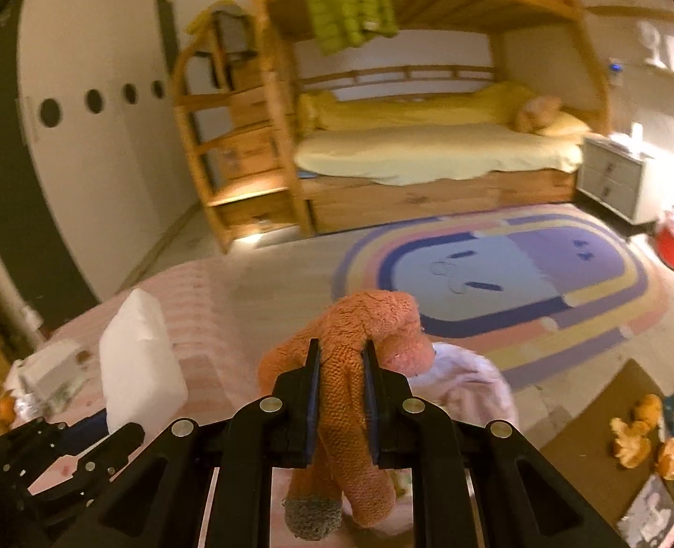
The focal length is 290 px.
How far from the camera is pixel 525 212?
48.26 inches

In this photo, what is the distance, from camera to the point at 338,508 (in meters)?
0.082

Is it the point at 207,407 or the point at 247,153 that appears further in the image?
the point at 247,153

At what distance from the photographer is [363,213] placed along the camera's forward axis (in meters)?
1.307

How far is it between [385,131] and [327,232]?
768 mm

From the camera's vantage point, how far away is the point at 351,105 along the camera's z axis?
6.580 ft

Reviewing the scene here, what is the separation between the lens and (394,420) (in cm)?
7.4

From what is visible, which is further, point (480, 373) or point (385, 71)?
point (385, 71)

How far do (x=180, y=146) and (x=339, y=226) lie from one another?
1.691 metres

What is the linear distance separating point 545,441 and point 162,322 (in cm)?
72.7

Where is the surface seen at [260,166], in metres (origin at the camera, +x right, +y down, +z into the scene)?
(-0.434, -0.609, 1.525)

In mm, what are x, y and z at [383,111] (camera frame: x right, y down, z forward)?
(352, -1246, 1937)

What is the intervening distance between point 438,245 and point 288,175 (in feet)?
2.322

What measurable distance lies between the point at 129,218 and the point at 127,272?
331mm

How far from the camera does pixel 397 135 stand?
4.523 ft

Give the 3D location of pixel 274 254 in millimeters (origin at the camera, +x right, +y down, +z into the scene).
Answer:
(-289, -89, 1320)

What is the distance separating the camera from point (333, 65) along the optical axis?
2.049 metres

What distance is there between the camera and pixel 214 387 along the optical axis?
0.855 feet

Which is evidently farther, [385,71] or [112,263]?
[385,71]

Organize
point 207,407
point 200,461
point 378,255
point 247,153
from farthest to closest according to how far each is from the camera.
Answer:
1. point 247,153
2. point 378,255
3. point 207,407
4. point 200,461

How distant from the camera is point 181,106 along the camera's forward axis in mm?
1018

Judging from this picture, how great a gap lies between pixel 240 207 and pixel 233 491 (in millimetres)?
1536

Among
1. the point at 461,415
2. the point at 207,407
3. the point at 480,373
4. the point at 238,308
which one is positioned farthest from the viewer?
the point at 238,308
